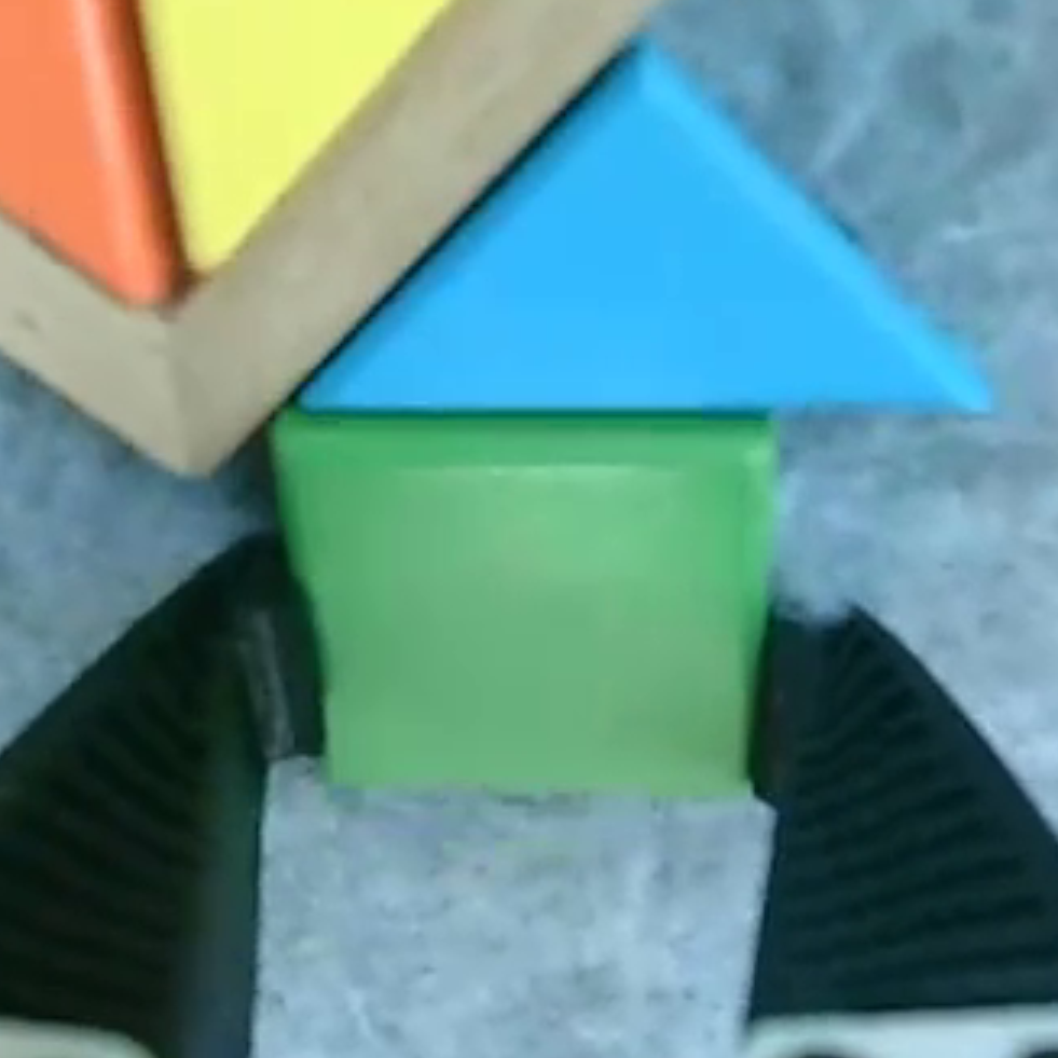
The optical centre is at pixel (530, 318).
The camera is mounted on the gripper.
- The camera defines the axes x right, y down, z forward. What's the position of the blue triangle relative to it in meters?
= 0.007, -0.003, 0.099
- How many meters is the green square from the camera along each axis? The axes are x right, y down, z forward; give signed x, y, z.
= 0.000, 0.020, 0.109
